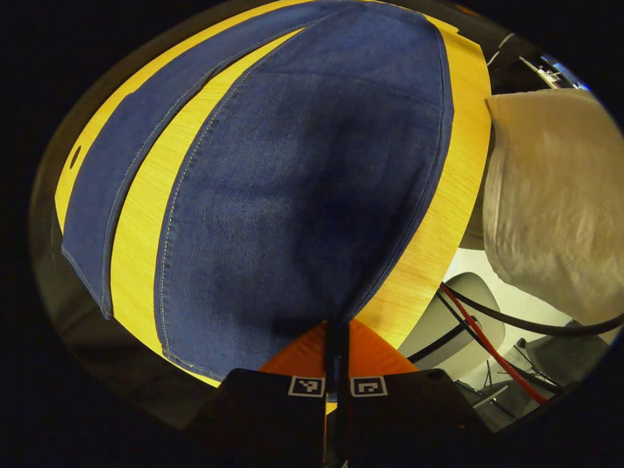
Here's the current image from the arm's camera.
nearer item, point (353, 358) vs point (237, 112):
Point (353, 358)
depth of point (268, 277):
11.5 centimetres
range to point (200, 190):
11.6 centimetres
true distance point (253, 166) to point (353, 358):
12.5 centimetres
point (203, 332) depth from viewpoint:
12.0 centimetres
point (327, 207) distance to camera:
11.2 centimetres
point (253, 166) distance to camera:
11.2 centimetres
